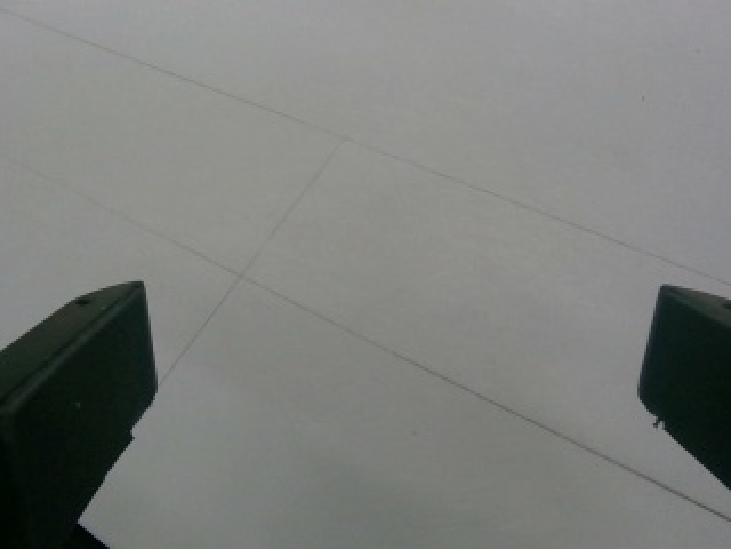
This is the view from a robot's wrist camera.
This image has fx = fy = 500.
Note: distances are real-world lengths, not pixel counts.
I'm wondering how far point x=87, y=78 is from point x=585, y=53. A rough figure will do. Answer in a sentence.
They're about 29 cm apart.

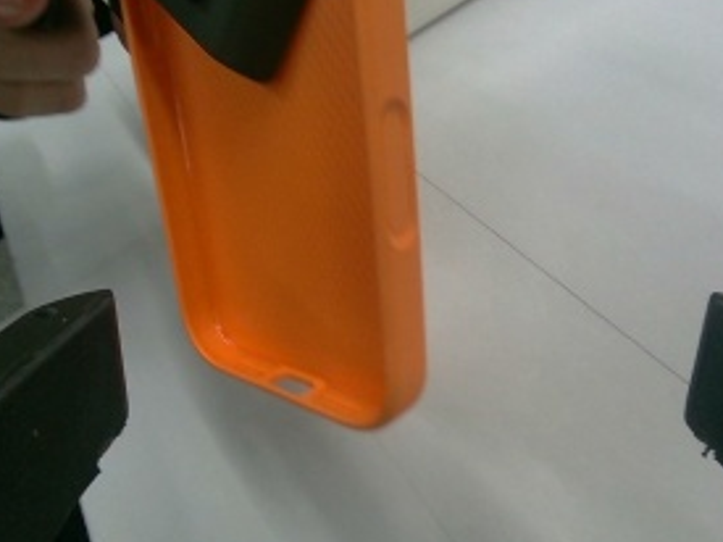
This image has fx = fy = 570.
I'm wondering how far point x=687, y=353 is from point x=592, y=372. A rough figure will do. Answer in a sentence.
They're about 3 cm apart.

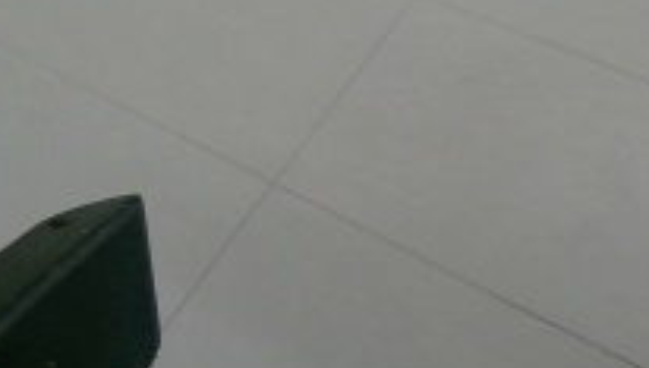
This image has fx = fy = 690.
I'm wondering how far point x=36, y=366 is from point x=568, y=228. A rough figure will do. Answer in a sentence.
They're about 17 cm apart.

